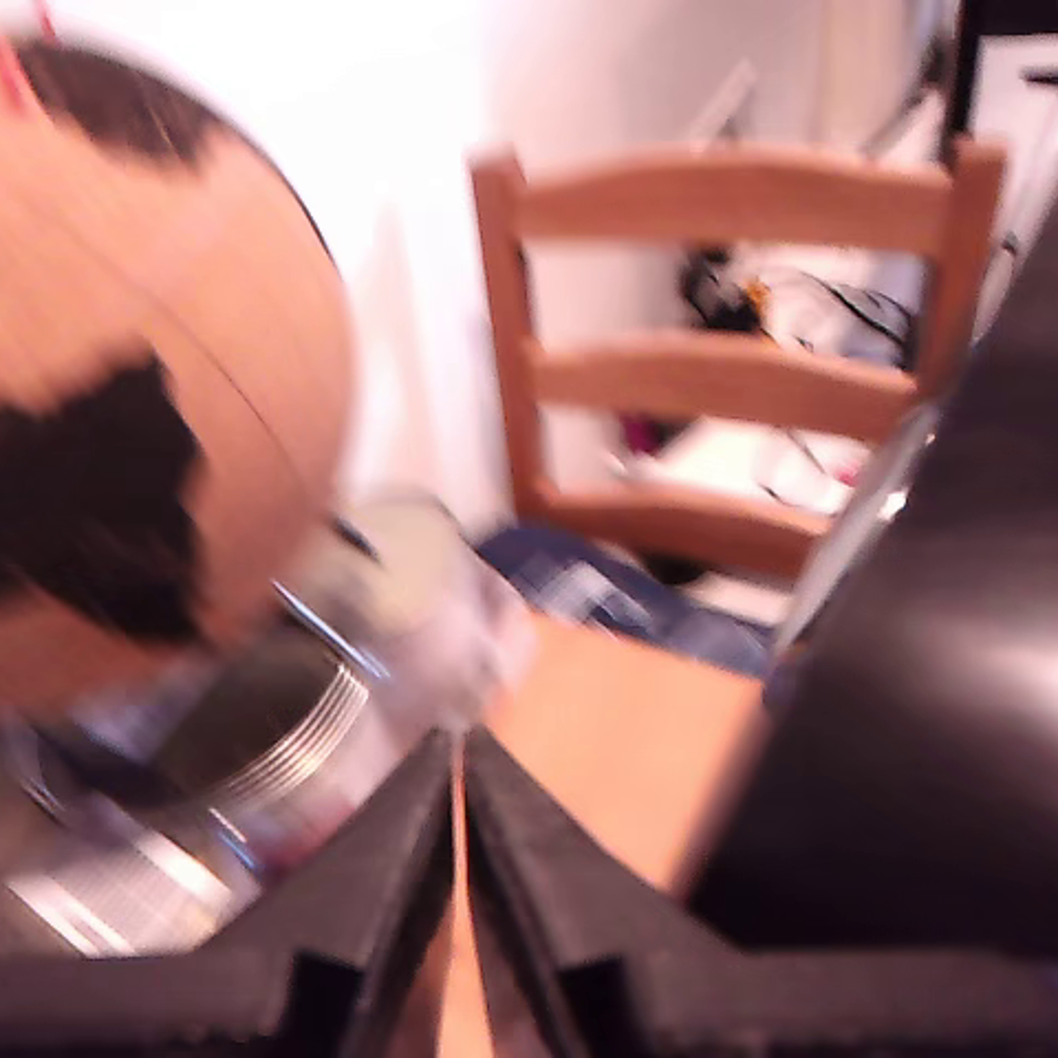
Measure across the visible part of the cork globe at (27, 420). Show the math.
Real size ≈ 20.2 cm
Edge pixels: (25, 711), (30, 43)
Size in the image = sqrt((30 - 25)^2 + (711 - 43)^2) = 668 px
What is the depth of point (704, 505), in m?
0.775
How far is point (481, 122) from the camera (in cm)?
79.6
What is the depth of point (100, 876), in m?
0.420
